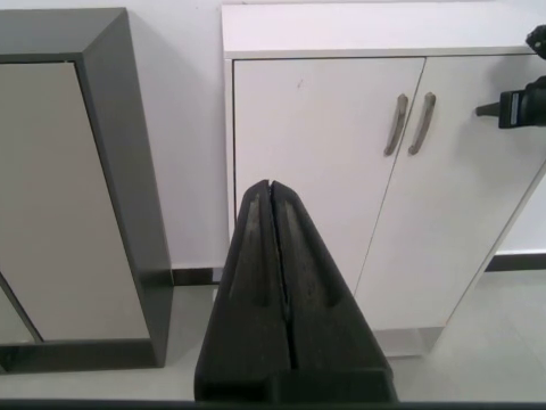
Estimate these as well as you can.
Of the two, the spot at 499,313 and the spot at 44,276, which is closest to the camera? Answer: the spot at 44,276
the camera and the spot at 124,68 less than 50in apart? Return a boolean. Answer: true
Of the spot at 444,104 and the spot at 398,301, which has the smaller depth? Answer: the spot at 444,104
